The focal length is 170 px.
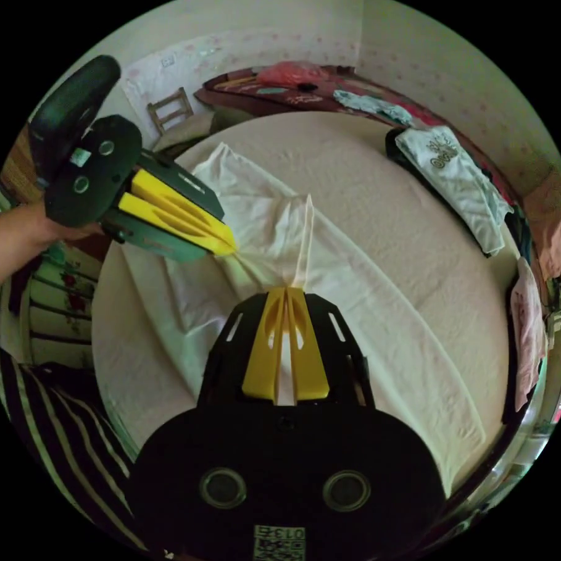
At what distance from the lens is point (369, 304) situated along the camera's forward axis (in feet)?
0.61

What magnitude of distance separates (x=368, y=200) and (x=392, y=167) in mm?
140

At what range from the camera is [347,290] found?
0.632 feet

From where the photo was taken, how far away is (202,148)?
314 mm

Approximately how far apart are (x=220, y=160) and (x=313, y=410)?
0.38m

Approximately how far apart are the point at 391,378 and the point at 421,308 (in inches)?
3.88

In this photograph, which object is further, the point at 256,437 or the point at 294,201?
the point at 294,201

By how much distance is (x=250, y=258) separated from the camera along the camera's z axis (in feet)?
0.67

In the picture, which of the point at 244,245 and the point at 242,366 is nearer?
the point at 242,366

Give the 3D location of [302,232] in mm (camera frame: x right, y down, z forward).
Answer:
(28, -62, 216)

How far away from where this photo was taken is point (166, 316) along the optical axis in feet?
0.62

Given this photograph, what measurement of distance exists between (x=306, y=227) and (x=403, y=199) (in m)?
0.19

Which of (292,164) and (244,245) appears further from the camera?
(292,164)

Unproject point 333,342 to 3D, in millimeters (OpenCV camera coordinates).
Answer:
(25, 29, 75)

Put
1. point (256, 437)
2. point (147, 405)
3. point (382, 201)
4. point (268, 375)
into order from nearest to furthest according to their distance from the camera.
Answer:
point (256, 437), point (268, 375), point (147, 405), point (382, 201)

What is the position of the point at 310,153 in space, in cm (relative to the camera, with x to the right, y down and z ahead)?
(5.6, -24.2, 27.7)

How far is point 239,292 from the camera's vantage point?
0.621 ft

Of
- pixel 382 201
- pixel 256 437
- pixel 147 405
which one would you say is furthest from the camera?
pixel 382 201

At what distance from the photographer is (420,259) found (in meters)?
0.20

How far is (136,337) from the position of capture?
0.19 meters

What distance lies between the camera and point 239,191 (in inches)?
9.74

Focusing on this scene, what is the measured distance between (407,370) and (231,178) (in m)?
0.38

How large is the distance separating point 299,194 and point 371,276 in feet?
0.51
